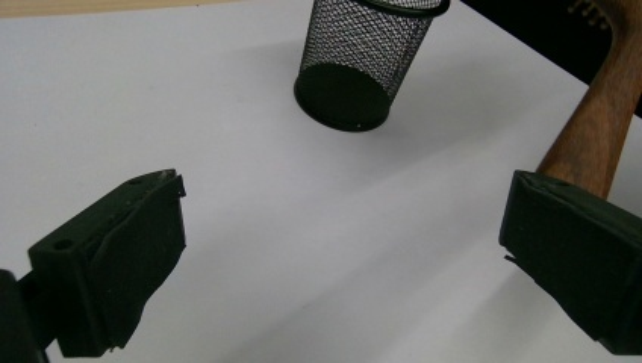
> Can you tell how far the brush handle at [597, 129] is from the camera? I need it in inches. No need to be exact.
5 in
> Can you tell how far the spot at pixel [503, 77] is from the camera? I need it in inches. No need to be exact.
15 in
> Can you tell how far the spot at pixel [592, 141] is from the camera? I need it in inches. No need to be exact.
5 in
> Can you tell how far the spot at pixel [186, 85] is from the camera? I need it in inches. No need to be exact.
10 in
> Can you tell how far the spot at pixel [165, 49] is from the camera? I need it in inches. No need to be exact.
11 in
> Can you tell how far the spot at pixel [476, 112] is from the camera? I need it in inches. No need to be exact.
12 in
